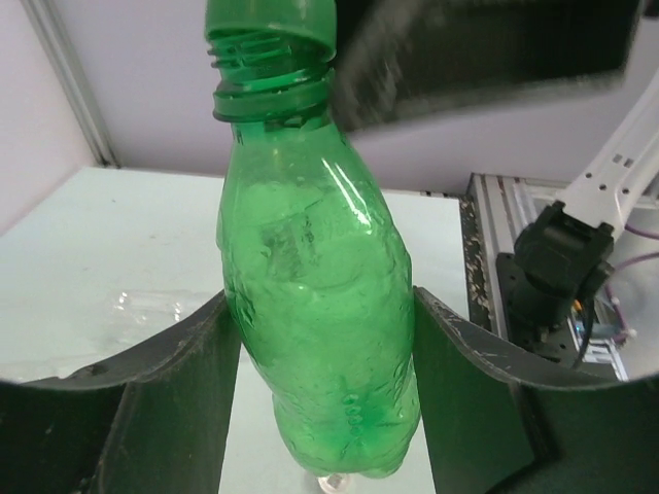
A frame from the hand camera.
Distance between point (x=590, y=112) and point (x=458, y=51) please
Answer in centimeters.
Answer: Somewhere around 67.3 centimeters.
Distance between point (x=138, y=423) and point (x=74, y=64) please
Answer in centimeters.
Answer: Somewhere around 85.2 centimeters.
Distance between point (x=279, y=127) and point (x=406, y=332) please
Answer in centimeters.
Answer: Somewhere around 7.4 centimeters.
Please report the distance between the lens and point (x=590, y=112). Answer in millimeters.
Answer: 626 millimeters or so.
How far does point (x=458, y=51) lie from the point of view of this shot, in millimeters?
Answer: The depth is 94 millimeters.
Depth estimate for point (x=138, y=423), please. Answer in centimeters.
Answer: The depth is 6.7 centimeters.
